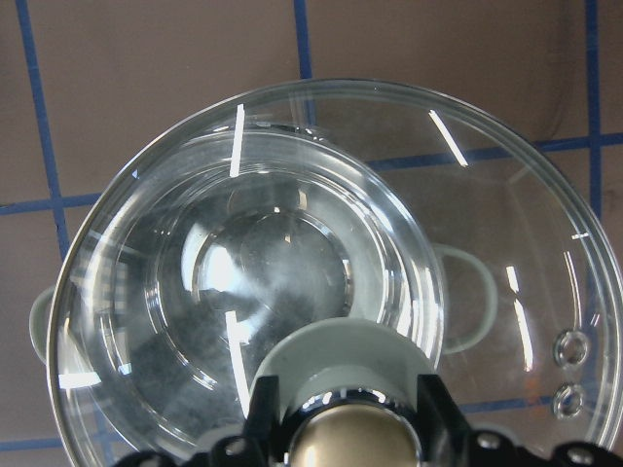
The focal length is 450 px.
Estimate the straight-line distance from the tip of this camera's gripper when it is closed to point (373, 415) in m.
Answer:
0.028

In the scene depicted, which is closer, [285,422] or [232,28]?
[285,422]

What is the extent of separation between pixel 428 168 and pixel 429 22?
12.1 cm

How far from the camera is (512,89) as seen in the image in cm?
37.9

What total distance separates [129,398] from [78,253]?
79mm

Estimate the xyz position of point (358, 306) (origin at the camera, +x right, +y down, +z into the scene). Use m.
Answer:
(0.028, 0.052, 0.305)

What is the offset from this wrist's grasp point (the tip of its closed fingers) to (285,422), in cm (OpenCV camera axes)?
(-2.1, -0.1, -2.2)

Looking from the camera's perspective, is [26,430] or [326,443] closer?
[326,443]

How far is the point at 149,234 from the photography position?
222 mm

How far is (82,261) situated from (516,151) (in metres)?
0.198

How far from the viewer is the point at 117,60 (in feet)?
1.267

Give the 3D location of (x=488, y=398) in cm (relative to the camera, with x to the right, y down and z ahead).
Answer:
(15.1, 14.8, 39.6)

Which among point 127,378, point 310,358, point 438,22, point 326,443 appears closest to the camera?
point 326,443

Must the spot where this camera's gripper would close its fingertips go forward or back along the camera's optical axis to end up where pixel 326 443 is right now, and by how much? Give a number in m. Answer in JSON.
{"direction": "back", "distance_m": 0.031}

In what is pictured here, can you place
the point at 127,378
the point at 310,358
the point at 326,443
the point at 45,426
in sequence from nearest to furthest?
1. the point at 326,443
2. the point at 310,358
3. the point at 127,378
4. the point at 45,426

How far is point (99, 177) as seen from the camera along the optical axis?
1.319 feet

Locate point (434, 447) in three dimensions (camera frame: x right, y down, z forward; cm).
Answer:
(3.5, 6.4, 13.3)

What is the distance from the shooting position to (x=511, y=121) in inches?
15.08

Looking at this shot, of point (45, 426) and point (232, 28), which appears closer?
point (232, 28)

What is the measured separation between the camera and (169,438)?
232 millimetres

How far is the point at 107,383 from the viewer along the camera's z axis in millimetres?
214

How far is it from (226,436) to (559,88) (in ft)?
1.273

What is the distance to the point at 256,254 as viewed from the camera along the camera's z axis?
291mm

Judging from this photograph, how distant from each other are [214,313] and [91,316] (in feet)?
0.283

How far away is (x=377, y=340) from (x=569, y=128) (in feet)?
1.046

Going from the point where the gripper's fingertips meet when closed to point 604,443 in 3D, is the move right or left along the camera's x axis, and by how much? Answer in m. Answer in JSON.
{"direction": "right", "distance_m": 0.113}

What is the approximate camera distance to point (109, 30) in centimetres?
38.2
